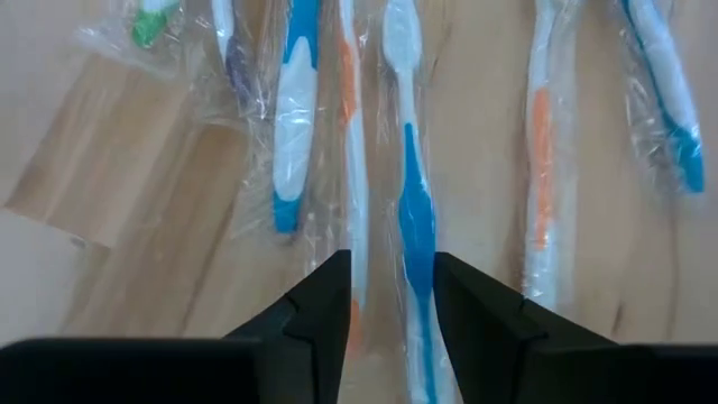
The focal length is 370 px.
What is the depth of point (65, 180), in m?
0.132
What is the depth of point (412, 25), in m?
0.141
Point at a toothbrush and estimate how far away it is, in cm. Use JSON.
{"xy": [293, 117], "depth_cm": 13.4}
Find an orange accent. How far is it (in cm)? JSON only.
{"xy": [542, 174], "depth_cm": 13.2}
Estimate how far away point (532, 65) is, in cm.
14.2
